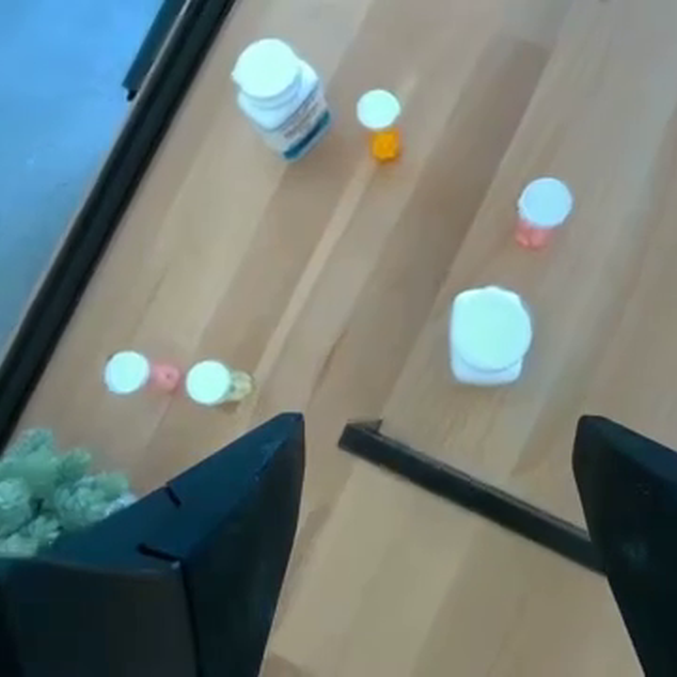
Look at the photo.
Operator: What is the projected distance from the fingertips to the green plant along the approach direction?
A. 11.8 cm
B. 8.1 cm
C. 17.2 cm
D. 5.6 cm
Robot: C
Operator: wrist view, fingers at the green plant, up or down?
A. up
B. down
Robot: B
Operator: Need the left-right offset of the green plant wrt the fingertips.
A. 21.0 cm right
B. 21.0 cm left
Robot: B
